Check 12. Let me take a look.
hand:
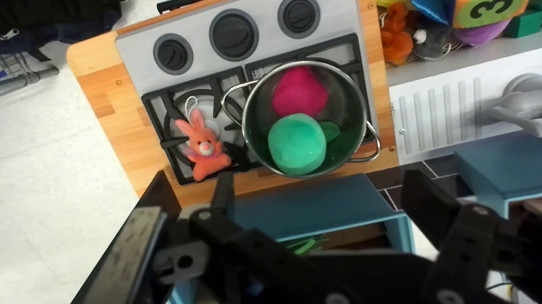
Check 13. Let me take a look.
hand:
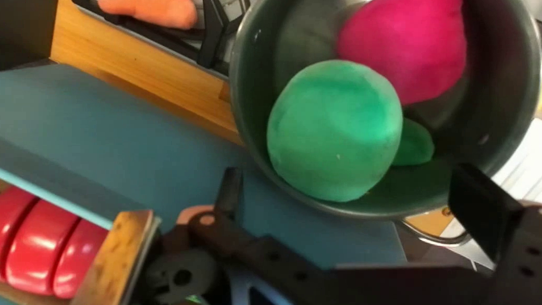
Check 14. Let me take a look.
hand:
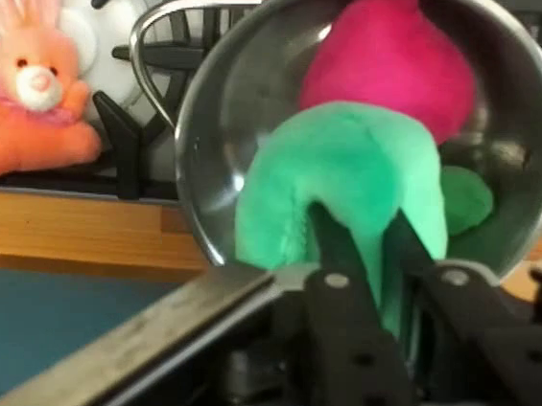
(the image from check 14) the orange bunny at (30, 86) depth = 279 mm.
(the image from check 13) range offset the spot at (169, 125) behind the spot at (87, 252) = 67 mm.
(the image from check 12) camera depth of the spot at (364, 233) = 361 mm.
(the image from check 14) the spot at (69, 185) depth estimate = 328 mm.
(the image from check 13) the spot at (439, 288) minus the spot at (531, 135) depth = -164 mm.
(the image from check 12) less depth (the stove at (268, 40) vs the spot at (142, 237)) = The spot at (142, 237).
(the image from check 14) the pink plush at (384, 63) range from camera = 238 mm.
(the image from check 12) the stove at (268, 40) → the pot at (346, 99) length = 119 mm.
